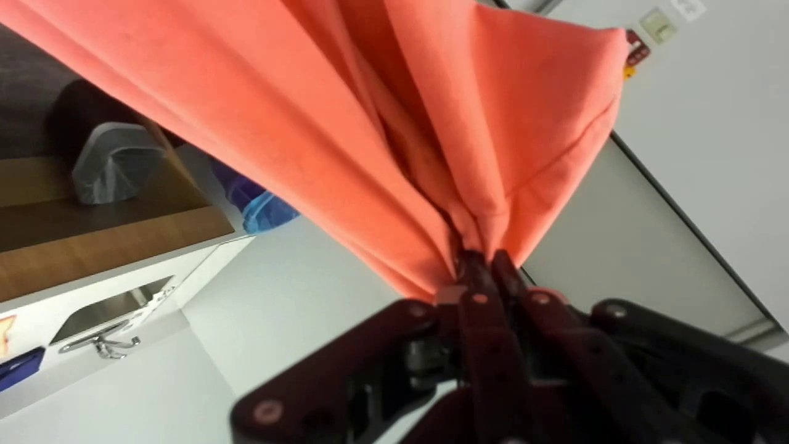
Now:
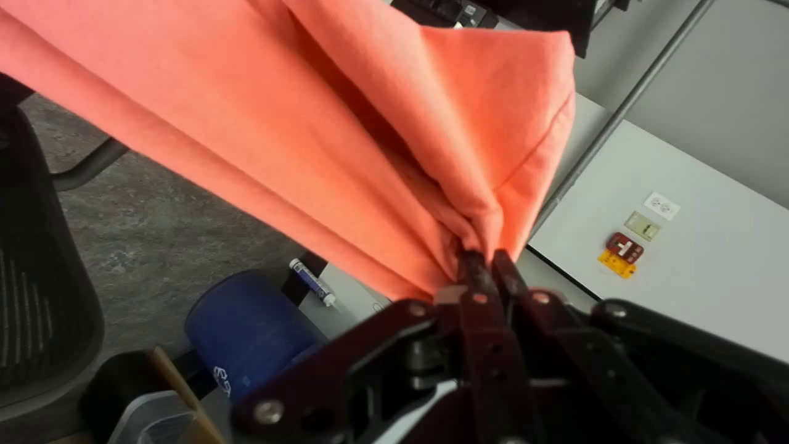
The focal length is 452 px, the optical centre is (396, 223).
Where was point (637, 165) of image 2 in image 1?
out of view
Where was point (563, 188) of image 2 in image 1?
out of view
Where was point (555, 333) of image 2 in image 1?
on the gripper
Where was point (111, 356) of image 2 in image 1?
[73, 79]
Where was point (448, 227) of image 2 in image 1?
moved
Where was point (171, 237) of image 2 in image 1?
out of view
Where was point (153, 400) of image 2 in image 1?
[120, 129]
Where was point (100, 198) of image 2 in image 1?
out of view
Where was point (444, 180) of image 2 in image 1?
moved
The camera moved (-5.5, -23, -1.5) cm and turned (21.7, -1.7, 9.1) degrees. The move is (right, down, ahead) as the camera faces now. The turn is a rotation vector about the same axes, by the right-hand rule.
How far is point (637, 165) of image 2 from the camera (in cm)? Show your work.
Match in image 1: out of view, so can't triangulate
Depth by eye ≈ 186.1 cm
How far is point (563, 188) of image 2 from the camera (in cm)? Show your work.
Match in image 1: out of view, so can't triangulate
Depth by eye ≈ 189.4 cm
